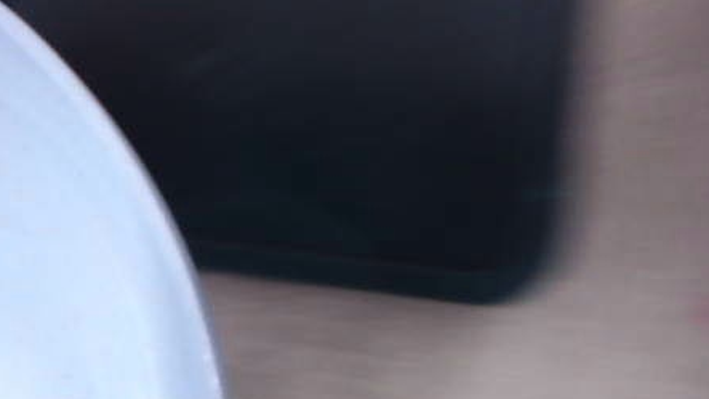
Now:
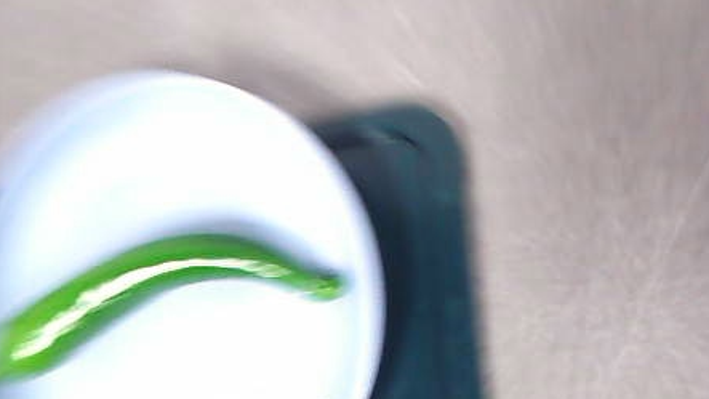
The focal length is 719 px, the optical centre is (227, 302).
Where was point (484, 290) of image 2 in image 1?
[602, 52]
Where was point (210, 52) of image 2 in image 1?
out of view
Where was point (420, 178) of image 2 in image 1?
out of view
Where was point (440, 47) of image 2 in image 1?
out of view
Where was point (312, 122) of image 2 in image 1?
out of view
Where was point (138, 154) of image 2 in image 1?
out of view
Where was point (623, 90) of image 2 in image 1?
out of view
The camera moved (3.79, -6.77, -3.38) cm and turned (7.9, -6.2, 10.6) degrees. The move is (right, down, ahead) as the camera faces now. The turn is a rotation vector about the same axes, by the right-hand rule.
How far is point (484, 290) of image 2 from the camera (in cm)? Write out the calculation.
Match in image 1: (602, 52)
Lens distortion: small
Corrected for the turn = (602, 52) rotated by (-7.9, 6.2, -10.6) degrees = (641, 75)
Shift in y = 75 - 290 = -215 px
Pixels from centre = 75 - 302 = -227 px
Depth = (focal length * move down - pixels from centre * move ahead) / shift = (719 * (-6.77) - (-227) * (-3.38)) / (-215) = (-4867.63 - 767.26) / (-215) = -5634.89 / (-215) = 26.2 cm
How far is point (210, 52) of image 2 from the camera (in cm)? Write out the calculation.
Match in image 1: out of view, so can't triangulate
Estimated depth ~ 32.0 cm
